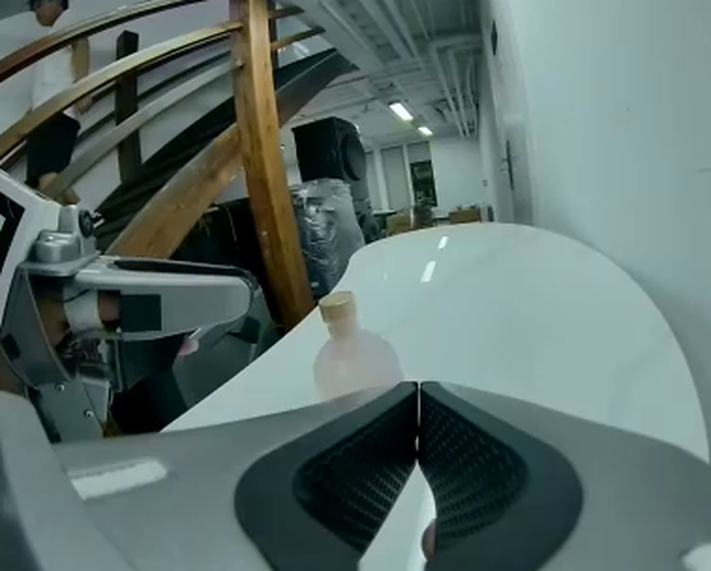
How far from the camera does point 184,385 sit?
0.94 meters

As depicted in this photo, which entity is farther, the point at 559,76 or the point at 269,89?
the point at 269,89

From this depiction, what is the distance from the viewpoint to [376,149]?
369.2 cm

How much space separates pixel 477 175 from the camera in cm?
334.7

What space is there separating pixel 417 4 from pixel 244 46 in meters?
1.34

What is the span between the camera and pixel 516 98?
3.005 ft

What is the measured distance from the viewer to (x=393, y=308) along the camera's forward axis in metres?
0.45

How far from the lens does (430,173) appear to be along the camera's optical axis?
3.58 m

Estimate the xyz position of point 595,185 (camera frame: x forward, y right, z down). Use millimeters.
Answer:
(384, 437, -179)

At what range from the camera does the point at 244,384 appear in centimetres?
34.0

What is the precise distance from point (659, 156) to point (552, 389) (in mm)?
300

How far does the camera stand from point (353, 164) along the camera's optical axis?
256.6 cm

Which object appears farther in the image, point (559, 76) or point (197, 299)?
point (559, 76)

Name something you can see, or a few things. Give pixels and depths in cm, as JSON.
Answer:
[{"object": "container", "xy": [351, 350], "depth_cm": 23.1}]

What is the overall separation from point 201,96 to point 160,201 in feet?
6.82

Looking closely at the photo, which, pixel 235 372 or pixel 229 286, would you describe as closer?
pixel 229 286

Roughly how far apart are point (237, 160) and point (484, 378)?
1.42 m

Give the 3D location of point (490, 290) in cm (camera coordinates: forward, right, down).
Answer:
(41.0, 20.8, 1.1)
